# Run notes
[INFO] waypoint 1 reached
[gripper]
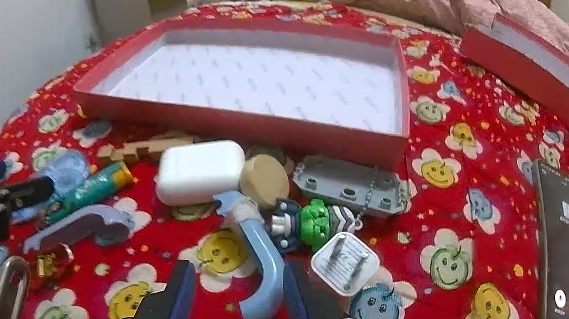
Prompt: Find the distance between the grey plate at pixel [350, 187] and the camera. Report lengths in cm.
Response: 17.7 cm

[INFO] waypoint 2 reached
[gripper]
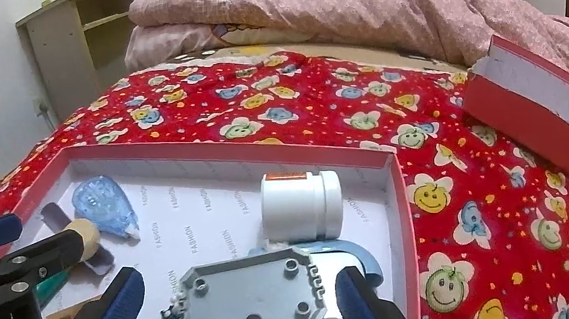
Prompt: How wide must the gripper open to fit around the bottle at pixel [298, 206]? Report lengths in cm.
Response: 4.3 cm

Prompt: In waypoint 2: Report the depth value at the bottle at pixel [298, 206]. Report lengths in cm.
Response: 15.9 cm

